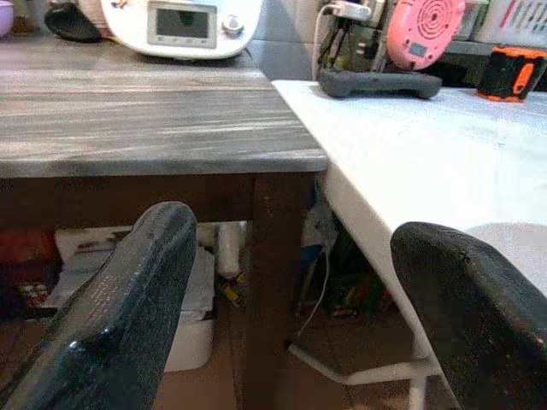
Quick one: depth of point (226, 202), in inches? Somewhere near 14.1 inches.
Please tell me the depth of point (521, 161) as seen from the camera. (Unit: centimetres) Close to 38.5 centimetres.
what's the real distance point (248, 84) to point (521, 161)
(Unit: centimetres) I get 39.3 centimetres.
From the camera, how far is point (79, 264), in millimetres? It's about 820 millimetres away.
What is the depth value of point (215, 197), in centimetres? Looks like 35.2 centimetres.
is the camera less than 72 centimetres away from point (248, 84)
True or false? true
